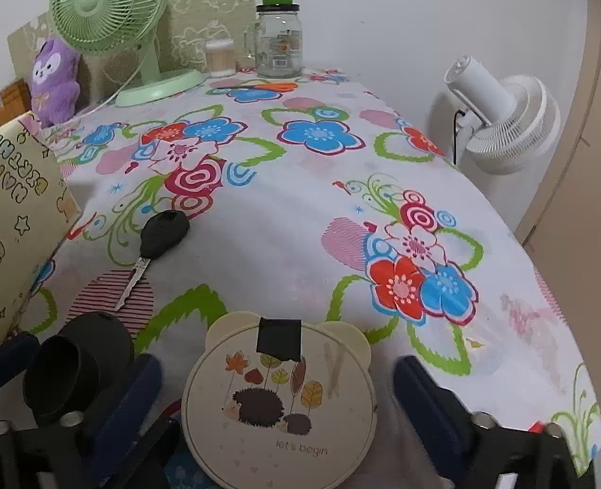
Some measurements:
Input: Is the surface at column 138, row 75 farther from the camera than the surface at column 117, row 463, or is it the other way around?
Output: The surface at column 138, row 75.
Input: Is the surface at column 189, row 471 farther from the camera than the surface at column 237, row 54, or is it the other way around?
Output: The surface at column 237, row 54.
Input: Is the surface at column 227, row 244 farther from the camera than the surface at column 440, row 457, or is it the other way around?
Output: The surface at column 227, row 244.
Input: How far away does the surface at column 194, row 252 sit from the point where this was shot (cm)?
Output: Around 15.6 centimetres.
